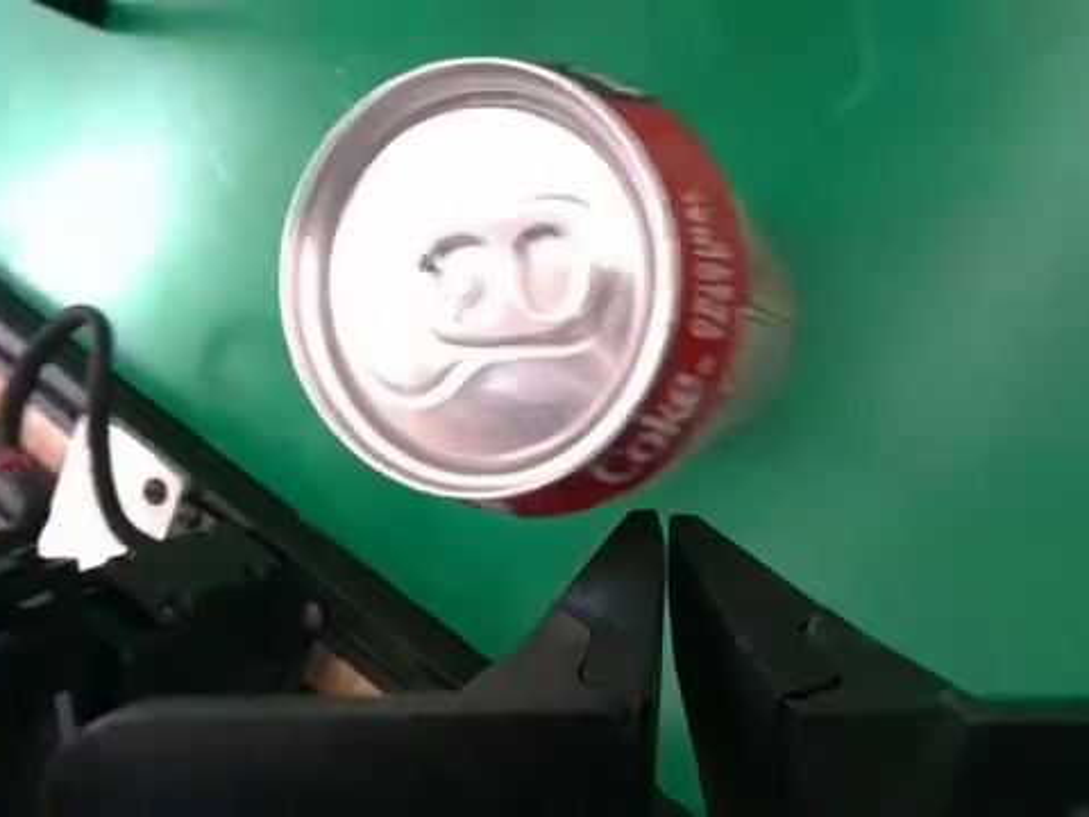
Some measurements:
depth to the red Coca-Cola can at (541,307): 8.9 centimetres
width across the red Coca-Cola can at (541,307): 6.0 centimetres
